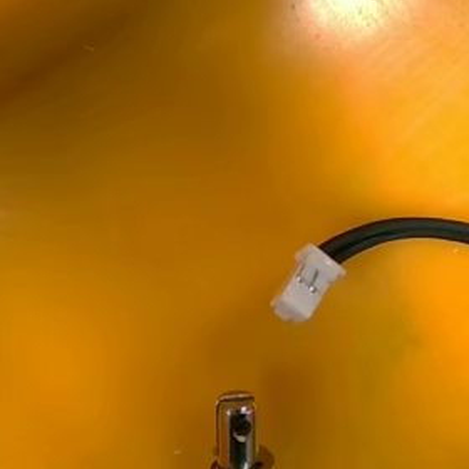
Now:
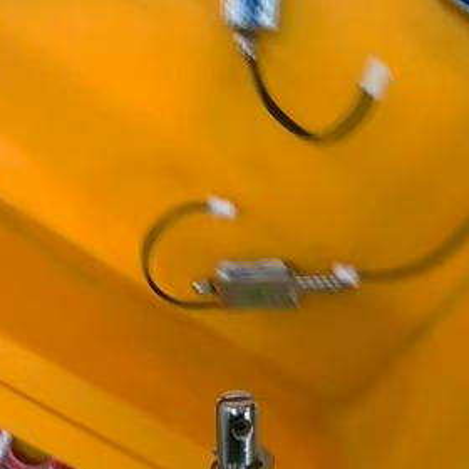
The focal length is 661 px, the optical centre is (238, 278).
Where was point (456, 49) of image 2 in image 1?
out of view
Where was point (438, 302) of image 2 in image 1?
out of view
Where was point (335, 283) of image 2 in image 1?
out of view
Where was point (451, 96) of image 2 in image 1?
out of view
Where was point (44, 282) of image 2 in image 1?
out of view
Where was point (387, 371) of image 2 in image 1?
out of view
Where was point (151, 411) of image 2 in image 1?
out of view
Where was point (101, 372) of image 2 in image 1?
out of view
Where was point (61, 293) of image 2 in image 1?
out of view
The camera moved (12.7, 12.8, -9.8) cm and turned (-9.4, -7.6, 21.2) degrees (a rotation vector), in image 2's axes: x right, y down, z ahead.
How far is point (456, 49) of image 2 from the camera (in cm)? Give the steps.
Match in image 1: out of view, so can't triangulate
Depth ≈ 21.9 cm
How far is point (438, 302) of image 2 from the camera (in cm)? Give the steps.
Match in image 1: out of view, so can't triangulate
Depth ≈ 26.2 cm
